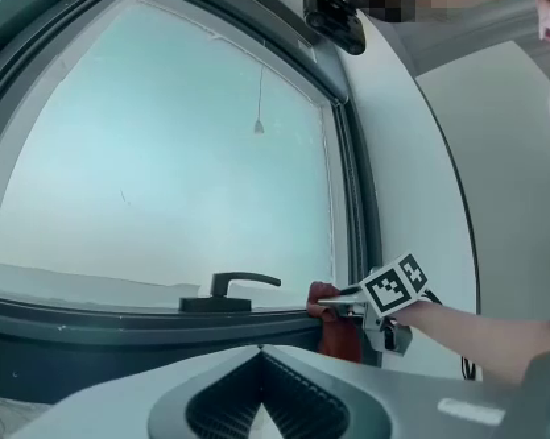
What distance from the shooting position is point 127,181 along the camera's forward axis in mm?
258

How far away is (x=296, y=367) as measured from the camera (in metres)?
0.075

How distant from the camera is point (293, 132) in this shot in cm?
59.1

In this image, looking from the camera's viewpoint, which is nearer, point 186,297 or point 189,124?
point 186,297

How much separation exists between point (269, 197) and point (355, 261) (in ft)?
0.998

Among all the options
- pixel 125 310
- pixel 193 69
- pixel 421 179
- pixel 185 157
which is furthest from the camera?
pixel 421 179

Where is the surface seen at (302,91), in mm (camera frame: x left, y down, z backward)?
(-108, -478, -700)

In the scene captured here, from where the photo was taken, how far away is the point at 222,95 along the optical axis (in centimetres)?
43.5

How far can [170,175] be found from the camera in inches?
12.16

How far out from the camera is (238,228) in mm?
373

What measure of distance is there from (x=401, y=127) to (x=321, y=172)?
1.145 feet

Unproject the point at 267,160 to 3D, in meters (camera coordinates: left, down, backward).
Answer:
(0.018, -0.143, -0.479)

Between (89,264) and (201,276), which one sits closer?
(89,264)

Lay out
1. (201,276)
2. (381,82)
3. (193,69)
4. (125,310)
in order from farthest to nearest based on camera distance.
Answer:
(381,82), (193,69), (201,276), (125,310)

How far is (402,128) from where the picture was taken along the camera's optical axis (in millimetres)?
634

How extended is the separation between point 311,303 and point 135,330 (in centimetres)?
32.0

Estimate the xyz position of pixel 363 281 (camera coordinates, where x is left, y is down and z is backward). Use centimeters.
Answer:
(-13.8, 9.2, -28.8)

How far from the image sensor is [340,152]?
66.8 cm

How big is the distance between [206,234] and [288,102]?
20.86 inches

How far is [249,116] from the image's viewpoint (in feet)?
1.569

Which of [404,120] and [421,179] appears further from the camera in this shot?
[404,120]

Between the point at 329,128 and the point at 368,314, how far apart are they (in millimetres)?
655

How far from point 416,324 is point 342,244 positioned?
13.21 inches
